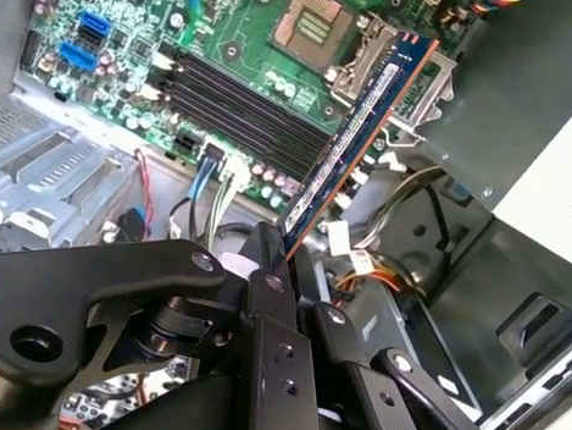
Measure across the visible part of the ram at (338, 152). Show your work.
Real size ~ 6.7 cm
Edges: (283, 235), (417, 35)
Size in the image = sqrt((417 - 283)**2 + (235 - 35)**2) = 241 px
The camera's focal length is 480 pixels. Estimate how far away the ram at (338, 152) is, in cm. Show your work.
Depth = focal length * real size / size in the image = 480 * 6.7 / 241 = 13.3 cm
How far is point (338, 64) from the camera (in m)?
0.31
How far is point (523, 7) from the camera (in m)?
0.27
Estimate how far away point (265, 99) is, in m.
0.32
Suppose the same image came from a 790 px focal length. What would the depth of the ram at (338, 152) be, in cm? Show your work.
Depth = focal length * real size / size in the image = 790 * 6.7 / 241 = 22.0 cm
